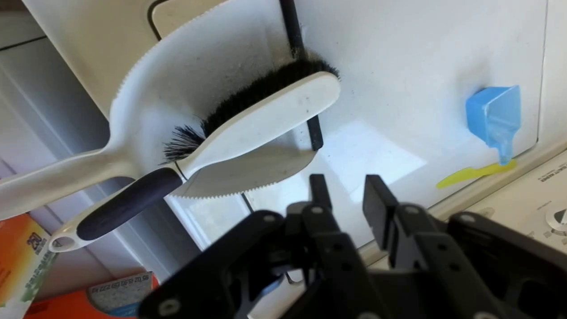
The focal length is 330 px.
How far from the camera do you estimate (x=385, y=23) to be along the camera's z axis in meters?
0.393

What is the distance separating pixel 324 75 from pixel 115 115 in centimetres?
19.1

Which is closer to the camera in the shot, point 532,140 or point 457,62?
point 457,62

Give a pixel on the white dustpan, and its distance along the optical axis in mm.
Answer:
(150, 97), 339 mm

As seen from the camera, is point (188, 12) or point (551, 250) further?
point (188, 12)

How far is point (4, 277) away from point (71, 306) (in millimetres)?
116

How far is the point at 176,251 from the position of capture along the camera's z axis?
0.551 metres

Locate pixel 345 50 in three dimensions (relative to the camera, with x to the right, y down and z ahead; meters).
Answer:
(0.074, -0.129, 0.390)

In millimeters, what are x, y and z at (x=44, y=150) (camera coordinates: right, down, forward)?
(-242, -9, 335)

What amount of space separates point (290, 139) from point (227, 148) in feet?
0.383

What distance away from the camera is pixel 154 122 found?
348 mm

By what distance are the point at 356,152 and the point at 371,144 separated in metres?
0.025

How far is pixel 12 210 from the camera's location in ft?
0.917

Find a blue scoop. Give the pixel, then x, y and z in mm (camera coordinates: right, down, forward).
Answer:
(493,115), at (290, -60, 454)

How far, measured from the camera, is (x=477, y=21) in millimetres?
431

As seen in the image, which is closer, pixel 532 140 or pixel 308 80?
pixel 308 80

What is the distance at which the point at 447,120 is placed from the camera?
1.594ft

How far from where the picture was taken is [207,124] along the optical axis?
1.172 feet

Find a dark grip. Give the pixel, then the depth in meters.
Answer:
(130,203), 0.286 meters

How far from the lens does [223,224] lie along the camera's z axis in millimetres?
440
